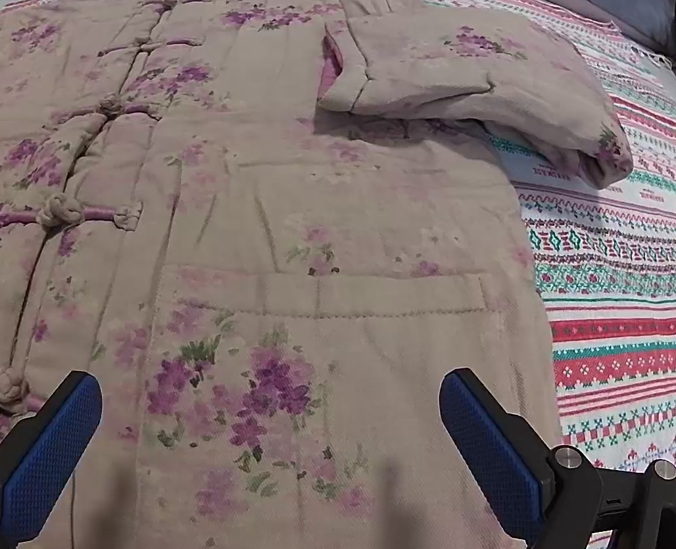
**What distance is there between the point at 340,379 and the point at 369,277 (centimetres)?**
About 5.2 centimetres, straight-line.

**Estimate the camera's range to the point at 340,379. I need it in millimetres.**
172 millimetres.

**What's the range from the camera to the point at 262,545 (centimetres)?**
Maybe 13.2 centimetres.

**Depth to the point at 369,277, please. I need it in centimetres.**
19.6 centimetres.

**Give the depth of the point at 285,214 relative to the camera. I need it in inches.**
Looks like 7.9 inches.

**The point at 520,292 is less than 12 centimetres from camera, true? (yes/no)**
No.

